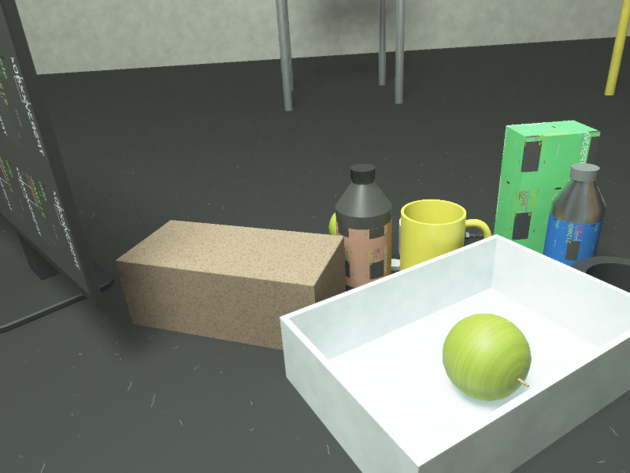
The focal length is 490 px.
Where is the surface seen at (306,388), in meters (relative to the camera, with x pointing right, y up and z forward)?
(-0.008, -0.143, 0.464)

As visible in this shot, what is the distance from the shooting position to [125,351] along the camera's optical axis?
0.56 metres

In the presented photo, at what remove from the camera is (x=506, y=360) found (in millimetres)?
419

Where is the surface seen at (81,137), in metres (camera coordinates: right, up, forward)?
(-0.717, 0.303, 1.508)

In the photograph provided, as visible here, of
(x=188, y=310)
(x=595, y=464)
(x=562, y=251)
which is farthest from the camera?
(x=562, y=251)

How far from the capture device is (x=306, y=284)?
1.630 feet

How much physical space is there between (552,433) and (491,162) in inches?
30.30

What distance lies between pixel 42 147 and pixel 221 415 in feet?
0.95

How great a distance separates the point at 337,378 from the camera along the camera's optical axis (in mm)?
396

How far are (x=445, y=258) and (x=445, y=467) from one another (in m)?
0.27

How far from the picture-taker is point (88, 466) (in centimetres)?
42.4

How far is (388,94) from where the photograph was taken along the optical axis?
183.0 cm

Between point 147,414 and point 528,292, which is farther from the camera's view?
point 528,292

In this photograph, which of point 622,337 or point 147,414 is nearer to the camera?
point 622,337

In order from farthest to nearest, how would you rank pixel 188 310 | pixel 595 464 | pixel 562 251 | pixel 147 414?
1. pixel 562 251
2. pixel 188 310
3. pixel 147 414
4. pixel 595 464

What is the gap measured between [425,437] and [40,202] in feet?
1.42

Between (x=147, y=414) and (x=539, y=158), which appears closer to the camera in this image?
(x=147, y=414)

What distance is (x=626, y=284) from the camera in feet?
1.92

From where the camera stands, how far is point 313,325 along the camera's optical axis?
0.49 m

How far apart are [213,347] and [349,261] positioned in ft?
0.63

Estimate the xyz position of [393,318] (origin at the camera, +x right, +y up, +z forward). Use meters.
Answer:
(0.088, -0.092, 0.554)

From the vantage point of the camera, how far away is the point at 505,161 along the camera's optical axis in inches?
26.94

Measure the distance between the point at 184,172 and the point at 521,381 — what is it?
0.91 meters
